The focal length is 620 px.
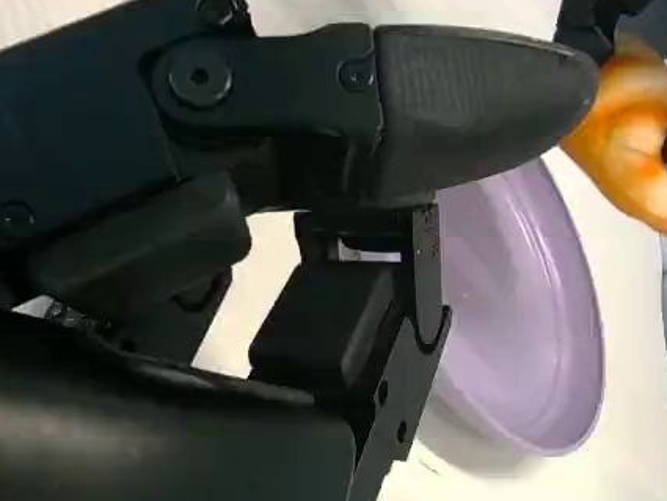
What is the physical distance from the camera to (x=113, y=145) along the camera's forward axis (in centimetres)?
6.7

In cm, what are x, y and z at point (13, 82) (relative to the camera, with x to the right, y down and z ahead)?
(-3.3, -1.7, 6.7)

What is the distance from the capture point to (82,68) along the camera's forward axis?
6.8 centimetres

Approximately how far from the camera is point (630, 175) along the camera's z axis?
23.9 centimetres

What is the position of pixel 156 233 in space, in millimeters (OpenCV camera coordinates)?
(-19, -2, 69)

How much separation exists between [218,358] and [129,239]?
12.3 cm

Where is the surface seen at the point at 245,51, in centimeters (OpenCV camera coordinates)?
(-1.0, -2.3, 7.2)

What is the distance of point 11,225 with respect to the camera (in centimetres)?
6.5

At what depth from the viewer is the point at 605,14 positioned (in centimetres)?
25.3

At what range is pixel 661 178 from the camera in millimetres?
238

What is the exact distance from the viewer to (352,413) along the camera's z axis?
92 mm

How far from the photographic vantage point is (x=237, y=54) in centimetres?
7.2

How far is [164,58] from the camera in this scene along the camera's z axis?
7.0 cm
